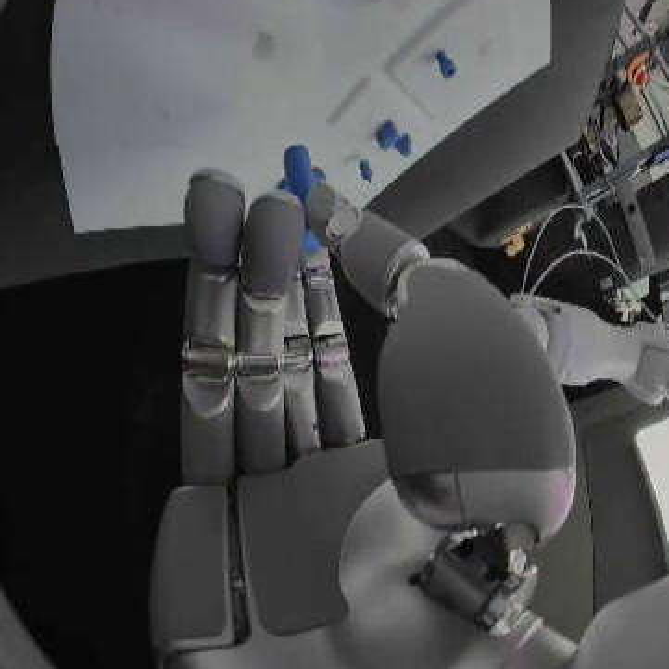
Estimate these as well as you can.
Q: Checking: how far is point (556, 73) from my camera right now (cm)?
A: 16.2 centimeters
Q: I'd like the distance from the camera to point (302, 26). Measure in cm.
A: 10.8 centimeters
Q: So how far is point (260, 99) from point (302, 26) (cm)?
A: 5.6 centimeters
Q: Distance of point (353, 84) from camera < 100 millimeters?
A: No
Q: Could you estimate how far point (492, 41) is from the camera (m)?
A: 0.127 meters
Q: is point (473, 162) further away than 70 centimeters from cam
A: No
